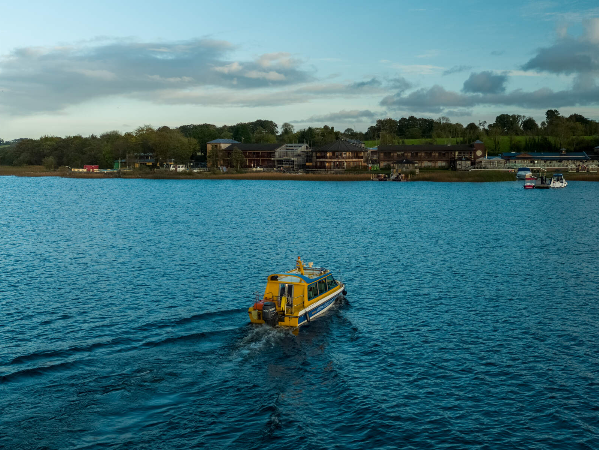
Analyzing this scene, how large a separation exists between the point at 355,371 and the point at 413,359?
371cm

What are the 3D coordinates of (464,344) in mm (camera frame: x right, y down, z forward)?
(9654, 6976, 31125)

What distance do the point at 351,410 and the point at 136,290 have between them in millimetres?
24324

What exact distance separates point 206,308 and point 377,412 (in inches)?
675

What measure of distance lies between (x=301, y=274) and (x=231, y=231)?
3946cm

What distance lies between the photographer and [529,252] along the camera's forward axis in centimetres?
5979

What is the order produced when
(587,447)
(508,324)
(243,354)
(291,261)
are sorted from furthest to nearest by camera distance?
(291,261), (508,324), (243,354), (587,447)

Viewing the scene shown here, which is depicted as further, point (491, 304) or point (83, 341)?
point (491, 304)

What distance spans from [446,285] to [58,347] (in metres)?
29.9

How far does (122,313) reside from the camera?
3592 cm

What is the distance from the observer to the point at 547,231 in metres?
75.1

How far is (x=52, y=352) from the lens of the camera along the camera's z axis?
28.7 meters

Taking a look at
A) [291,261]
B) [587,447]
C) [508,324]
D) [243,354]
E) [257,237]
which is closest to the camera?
[587,447]

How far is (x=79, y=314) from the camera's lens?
35841 millimetres

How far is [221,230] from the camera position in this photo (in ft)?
249

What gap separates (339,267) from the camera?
51383 mm

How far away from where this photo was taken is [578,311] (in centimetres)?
3766

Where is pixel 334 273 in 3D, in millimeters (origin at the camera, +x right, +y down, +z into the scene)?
(3202, 4393, 48681)

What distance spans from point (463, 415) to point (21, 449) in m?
17.4

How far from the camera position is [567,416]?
22820 mm

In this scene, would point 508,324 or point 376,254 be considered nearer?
point 508,324

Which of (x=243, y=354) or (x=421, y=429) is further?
(x=243, y=354)

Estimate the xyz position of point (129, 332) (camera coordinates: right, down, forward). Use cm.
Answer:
(-1009, 636, 3206)
